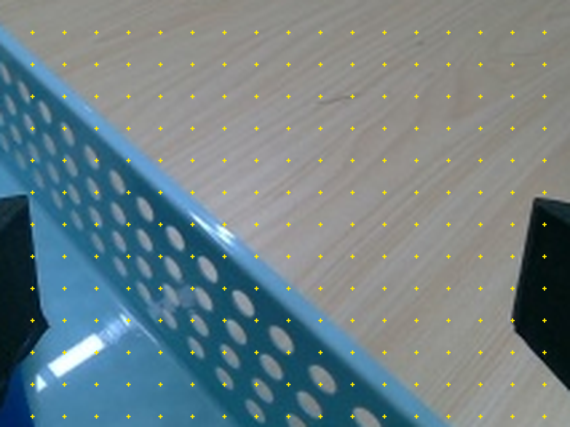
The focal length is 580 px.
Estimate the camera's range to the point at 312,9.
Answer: 41.4cm.
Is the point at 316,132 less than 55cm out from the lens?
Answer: Yes
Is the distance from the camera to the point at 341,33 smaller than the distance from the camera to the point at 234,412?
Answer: No
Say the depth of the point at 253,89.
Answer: Roughly 34.4cm.
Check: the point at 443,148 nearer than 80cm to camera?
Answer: Yes
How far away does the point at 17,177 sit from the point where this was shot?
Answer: Approximately 26.5cm.
